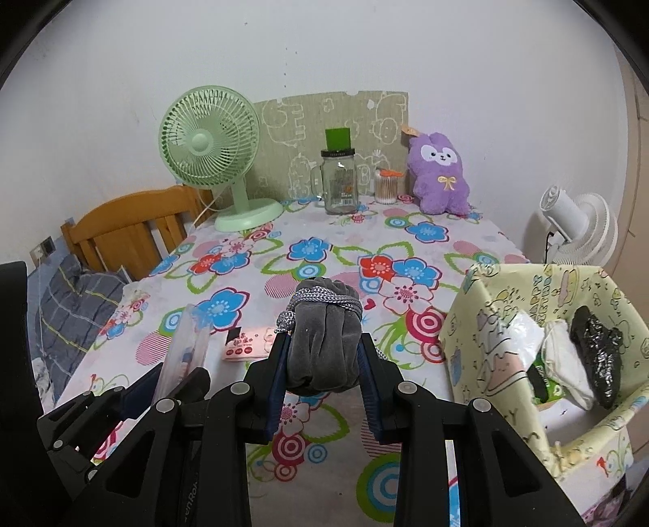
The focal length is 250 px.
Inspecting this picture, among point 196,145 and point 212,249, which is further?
point 212,249

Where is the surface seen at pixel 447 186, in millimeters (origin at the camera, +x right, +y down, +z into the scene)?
(268, -197, 464)

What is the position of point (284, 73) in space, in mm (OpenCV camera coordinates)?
(-93, -508, 460)

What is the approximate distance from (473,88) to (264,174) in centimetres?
63.0

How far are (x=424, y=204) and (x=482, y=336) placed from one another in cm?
42.9

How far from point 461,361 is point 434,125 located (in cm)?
59.7

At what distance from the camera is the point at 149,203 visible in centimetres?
64.4

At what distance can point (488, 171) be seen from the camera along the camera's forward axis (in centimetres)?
54.6

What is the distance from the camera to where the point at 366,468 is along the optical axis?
14.3 cm

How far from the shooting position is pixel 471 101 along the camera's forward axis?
44.4 centimetres

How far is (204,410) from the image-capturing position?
0.227 feet

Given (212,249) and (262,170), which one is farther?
(262,170)

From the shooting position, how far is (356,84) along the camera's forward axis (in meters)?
0.471

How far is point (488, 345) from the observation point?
0.399ft

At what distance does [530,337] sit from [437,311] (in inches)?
4.70

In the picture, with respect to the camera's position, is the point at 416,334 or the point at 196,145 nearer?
the point at 416,334

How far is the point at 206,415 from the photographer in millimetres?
62

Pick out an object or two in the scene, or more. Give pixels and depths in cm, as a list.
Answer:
- yellow party bag (487,337): 12.4 cm
- soft grey pouch (325,345): 10.4 cm
